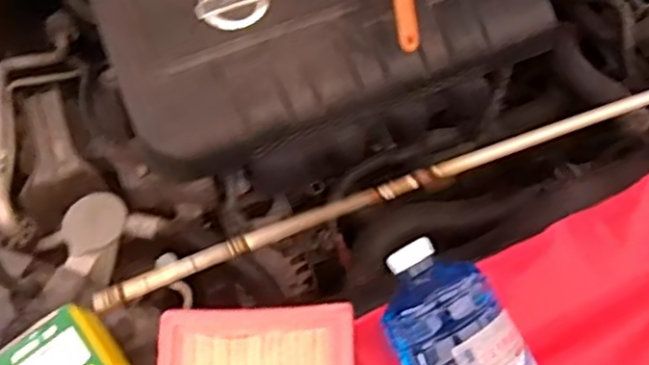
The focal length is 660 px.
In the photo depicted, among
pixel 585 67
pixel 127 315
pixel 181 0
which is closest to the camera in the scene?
pixel 127 315

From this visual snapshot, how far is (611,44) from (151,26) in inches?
23.46

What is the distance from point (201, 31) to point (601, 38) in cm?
53.7

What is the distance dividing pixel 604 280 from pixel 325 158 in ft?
1.06

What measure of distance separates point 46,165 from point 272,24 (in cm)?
29.9

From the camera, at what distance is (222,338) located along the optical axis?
615 mm

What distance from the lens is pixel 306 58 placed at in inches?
27.55

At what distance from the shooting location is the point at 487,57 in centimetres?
73.5

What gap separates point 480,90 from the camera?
31.09 inches

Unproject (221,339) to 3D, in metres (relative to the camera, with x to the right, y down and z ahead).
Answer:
(-0.087, 0.134, 0.615)

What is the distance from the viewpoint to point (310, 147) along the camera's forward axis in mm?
757

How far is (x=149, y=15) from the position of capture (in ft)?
2.30

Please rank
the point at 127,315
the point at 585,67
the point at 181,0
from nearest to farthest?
1. the point at 127,315
2. the point at 181,0
3. the point at 585,67

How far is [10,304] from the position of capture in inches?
26.44

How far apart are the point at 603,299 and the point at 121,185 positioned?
535mm

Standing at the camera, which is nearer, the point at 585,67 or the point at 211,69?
the point at 211,69

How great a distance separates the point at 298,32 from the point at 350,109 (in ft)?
0.33

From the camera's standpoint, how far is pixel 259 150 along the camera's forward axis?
0.73 metres

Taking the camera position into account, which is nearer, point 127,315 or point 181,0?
point 127,315

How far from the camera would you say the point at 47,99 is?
81.7 cm

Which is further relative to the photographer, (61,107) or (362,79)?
(61,107)

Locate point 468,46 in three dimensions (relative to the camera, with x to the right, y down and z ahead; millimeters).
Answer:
(164, -154, 729)

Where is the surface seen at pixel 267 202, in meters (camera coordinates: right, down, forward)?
(-0.067, 0.021, 0.831)
